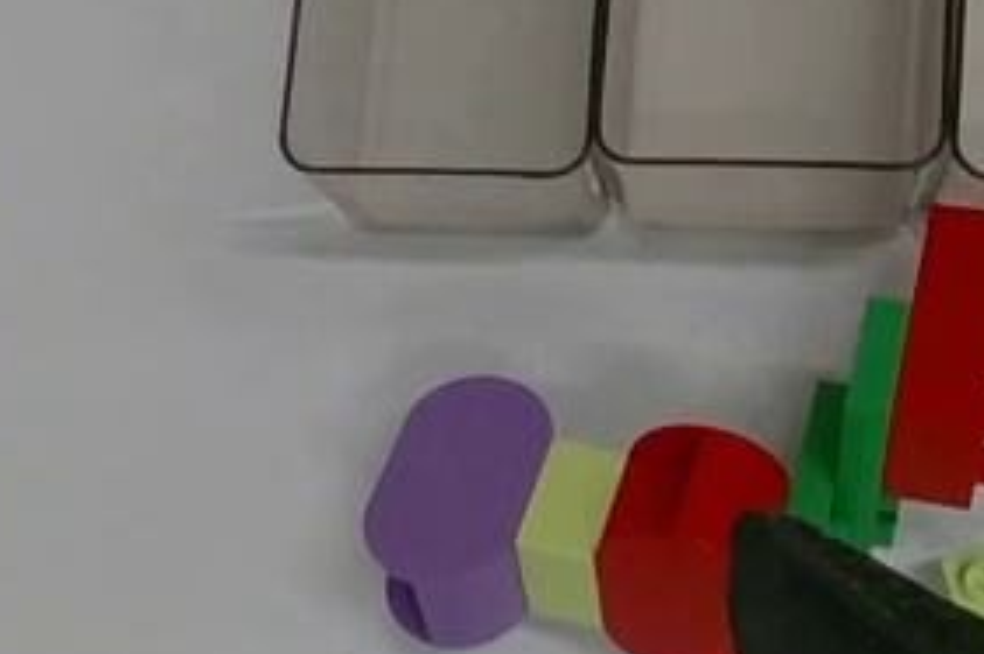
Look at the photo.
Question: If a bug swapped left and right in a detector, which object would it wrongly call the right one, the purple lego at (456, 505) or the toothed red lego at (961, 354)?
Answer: The purple lego.

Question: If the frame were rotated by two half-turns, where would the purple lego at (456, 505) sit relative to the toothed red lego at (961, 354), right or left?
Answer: Left.

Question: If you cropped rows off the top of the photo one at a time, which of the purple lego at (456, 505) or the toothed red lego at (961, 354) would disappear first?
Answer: The toothed red lego.

